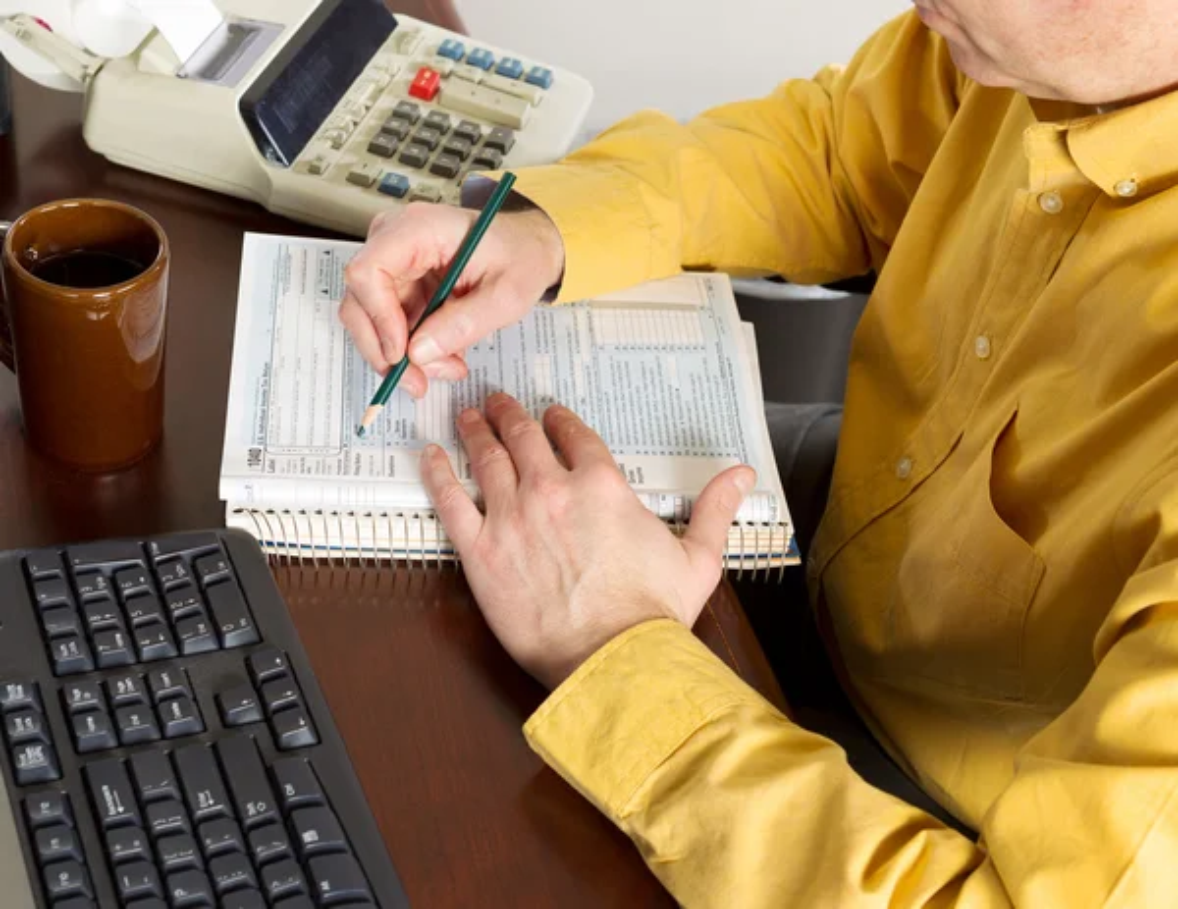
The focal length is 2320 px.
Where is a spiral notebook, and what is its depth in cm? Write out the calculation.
Pixel: (538, 360)
Opposite edges: (228, 411), (762, 411)
Size in the image = 762 − 228 = 534 px
Physical size ≈ 28.3 cm
Distance from the camera = focal length × physical size ÷ size in the image = 2320 × 28.3 ÷ 534 = 123.0 cm
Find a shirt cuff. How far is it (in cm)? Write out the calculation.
Pixel: (633, 711)
Opposite edges: (550, 766), (713, 654)
Size in the image = √((713 − 550)² + (766 − 654)²) = 198 px
Physical size ≈ 9.2 cm
Distance from the camera = focal length × physical size ÷ size in the image = 2320 × 9.2 ÷ 198 = 107.8 cm
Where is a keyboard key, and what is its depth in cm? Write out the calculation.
Pixel: (248, 782)
Opposite edges: (230, 737), (264, 823)
Size in the image = √((264 − 230)² + (823 − 737)²) = 92 px
Physical size ≈ 4.0 cm
Distance from the camera = focal length × physical size ÷ size in the image = 2320 × 4.0 ÷ 92 = 100.9 cm
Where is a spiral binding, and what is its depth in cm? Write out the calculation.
Pixel: (436, 544)
Opposite edges: (232, 513), (790, 552)
Size in the image = √((790 − 232)² + (552 − 513)²) = 559 px
Physical size ≈ 27.9 cm
Distance from the camera = focal length × physical size ÷ size in the image = 2320 × 27.9 ÷ 559 = 115.8 cm
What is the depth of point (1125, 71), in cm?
114.4
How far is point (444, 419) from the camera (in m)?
1.217
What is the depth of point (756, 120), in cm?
149.6
